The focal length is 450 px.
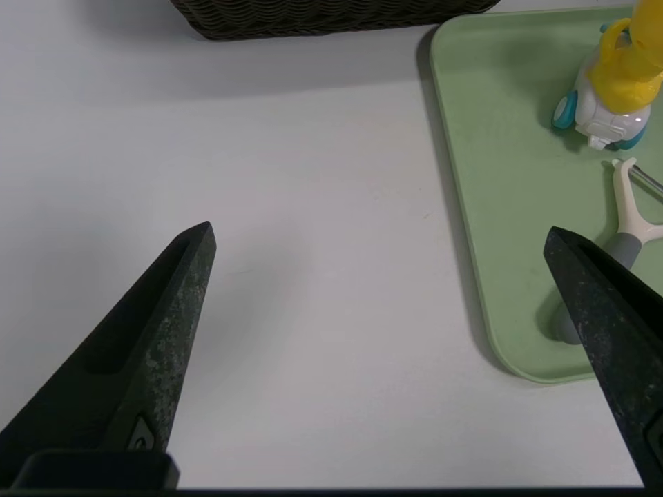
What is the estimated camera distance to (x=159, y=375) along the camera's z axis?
8.4 centimetres

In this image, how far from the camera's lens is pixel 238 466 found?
0.840 ft

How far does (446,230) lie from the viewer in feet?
0.981

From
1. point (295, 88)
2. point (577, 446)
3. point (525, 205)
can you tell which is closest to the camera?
point (577, 446)

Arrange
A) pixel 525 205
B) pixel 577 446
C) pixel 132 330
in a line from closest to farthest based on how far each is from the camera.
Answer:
1. pixel 132 330
2. pixel 577 446
3. pixel 525 205

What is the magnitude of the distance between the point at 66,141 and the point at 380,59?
0.231 metres

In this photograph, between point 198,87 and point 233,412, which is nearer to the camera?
point 233,412

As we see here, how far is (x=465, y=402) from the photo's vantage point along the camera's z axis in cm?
26.9

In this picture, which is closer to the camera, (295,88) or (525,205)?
(525,205)

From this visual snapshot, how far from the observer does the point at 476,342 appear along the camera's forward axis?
27.9 cm

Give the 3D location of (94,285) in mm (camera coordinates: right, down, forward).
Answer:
(-149, 23, 282)

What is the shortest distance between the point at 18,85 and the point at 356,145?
244 mm

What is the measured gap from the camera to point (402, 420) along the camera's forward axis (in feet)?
0.870

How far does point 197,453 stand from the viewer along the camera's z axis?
25.7 centimetres

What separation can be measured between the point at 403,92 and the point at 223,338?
21.4 cm

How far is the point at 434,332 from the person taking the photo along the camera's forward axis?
0.280 m

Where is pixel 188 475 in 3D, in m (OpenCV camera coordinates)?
(-0.082, 0.130, 0.254)

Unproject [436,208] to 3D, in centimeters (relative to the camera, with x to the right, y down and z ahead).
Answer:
(7.2, -2.8, 30.3)

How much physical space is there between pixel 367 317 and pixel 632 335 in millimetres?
202

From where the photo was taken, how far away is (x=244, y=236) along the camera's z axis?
0.964 ft

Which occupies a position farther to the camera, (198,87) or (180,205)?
(198,87)

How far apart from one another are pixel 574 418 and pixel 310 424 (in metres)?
0.163

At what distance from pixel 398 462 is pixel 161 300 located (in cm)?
21.6
